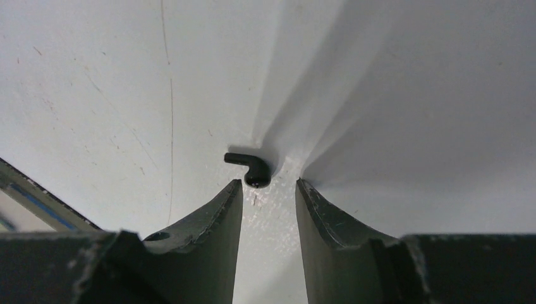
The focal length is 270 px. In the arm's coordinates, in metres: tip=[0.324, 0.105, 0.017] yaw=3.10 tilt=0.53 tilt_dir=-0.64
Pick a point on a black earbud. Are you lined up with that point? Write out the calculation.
Black earbud: pixel (257, 177)
Where the gripper would land: (275, 176)
Error right in the image: about -0.008 m
Error up in the image: about 0.001 m
Image right, in the arm's axes = (cos(yaw), sin(yaw)) = (cos(3.10), sin(3.10)) = (-0.999, 0.042)
Image up, in the arm's axes = (-sin(yaw), cos(yaw)) = (-0.042, -0.999)
Move = error right * image right + error up * image up = -0.008 * (-0.999, 0.042) + 0.001 * (-0.042, -0.999) = (0.008, -0.001) m
Goal = tip + move = (0.324, 0.105) + (0.008, -0.001) = (0.332, 0.104) m
Length of the move = sqrt(0.008^2 + (-0.001)^2) = 0.008 m
Lined up (within 0.02 m)? 0.008 < 0.02, so yes
